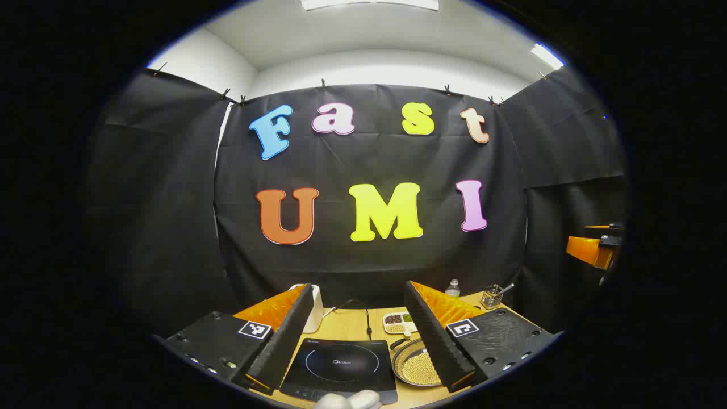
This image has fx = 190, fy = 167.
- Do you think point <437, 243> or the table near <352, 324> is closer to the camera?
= table near <352, 324>
